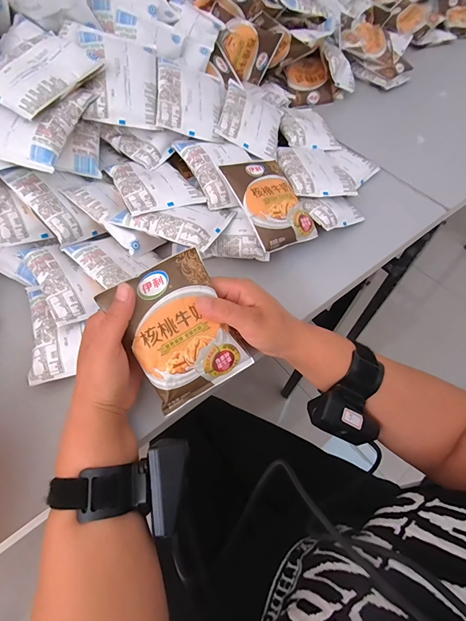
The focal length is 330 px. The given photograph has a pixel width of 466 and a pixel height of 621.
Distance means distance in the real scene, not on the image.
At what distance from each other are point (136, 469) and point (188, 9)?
65.0 centimetres

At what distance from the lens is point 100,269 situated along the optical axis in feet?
1.212

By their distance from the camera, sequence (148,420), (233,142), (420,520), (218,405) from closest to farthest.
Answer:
(420,520) → (148,420) → (233,142) → (218,405)

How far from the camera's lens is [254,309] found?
308 millimetres

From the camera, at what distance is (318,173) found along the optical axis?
46.6cm

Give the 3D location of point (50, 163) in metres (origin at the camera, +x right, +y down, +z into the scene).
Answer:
(-0.205, -0.165, 0.371)

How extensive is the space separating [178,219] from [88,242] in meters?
0.115

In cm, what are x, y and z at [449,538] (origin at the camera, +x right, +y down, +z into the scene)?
(14.2, 15.0, 21.6)

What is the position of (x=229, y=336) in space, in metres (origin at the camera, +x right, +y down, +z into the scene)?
(-0.003, 0.025, 0.317)

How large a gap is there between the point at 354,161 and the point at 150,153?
0.325 metres

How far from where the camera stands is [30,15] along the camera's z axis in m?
0.449

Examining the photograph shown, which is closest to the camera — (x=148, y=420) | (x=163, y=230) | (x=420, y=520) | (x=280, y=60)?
(x=420, y=520)

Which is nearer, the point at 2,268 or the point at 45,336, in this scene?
the point at 45,336

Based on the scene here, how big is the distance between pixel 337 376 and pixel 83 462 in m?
0.241

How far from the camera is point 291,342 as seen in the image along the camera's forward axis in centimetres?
31.9

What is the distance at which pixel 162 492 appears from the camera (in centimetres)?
26.8

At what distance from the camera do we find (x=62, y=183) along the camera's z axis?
406mm

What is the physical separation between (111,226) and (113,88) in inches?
7.15

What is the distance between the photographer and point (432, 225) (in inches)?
20.91

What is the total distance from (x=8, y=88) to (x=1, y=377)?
0.321 metres

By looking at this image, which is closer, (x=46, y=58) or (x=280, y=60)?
(x=46, y=58)

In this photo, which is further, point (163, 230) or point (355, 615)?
point (163, 230)

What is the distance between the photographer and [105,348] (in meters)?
0.265
